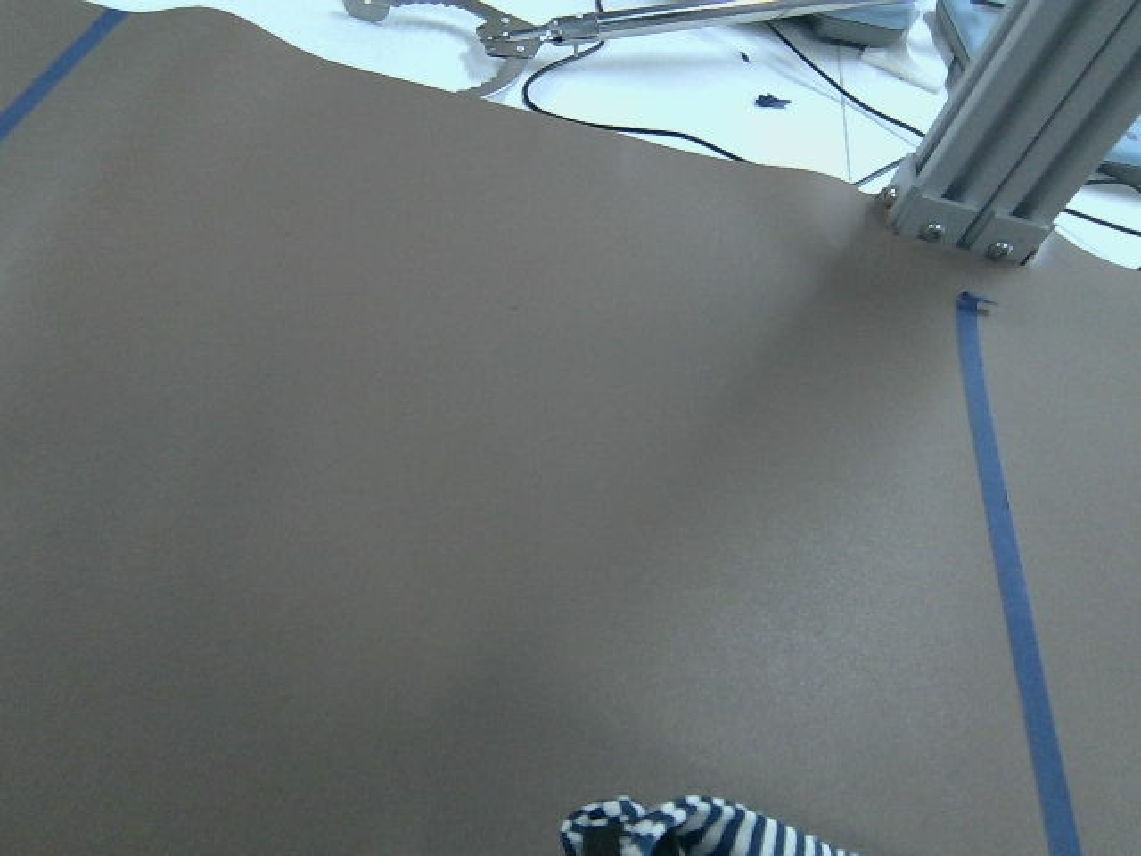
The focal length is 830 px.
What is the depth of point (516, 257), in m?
0.329
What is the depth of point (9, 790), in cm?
19.3
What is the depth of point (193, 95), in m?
0.353
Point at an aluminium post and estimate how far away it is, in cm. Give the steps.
Location: (1015, 145)
Endpoints: (959, 73), (1094, 172)
Apparent size = sqrt((1094 - 959)^2 + (172 - 73)^2) = 167 px
Physical size: about 6.9 cm
Depth = focal length * physical size / apparent size = 830 * 6.9 / 167 = 34.3 cm
